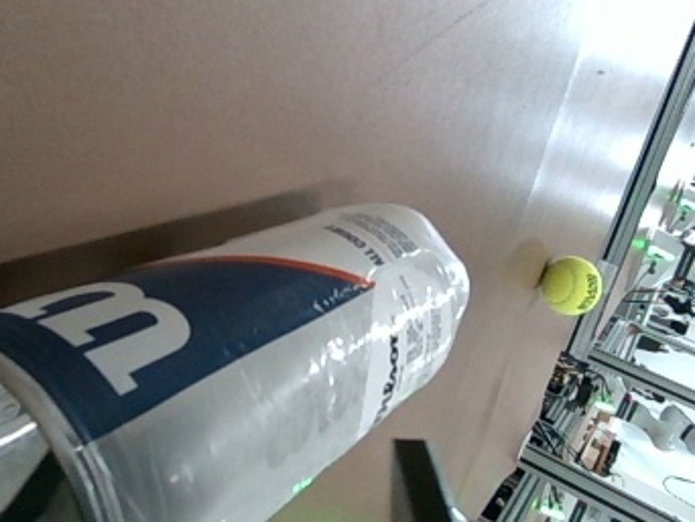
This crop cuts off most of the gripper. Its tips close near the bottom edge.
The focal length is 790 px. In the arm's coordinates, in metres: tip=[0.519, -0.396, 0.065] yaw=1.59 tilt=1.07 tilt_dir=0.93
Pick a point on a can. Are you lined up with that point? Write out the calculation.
Can: pixel (242, 358)
Going straight down, the gripper lands at: (221, 491)
Gap right in the picture ≈ 0.024 m
Gap up in the picture ≈ 0.011 m
Picture right, in the arm's axes = (cos(yaw), sin(yaw)) = (cos(1.59), sin(1.59)) = (-0.019, 1.000)
Picture up, in the arm's axes = (-sin(yaw), cos(yaw)) = (-1.000, -0.019)
Move = gap right × picture right + gap up × picture up = 0.024 × (-0.019, 1.000) + 0.011 × (-1.000, -0.019) = (-0.011, 0.024) m
New position = tip + move = (0.519, -0.396) + (-0.011, 0.024) = (0.508, -0.372) m
Distance to move = √((-0.011)² + 0.024²) = 0.026 m
Lined up (within 0.02 m)? 0.026 ≥ 0.02, so no
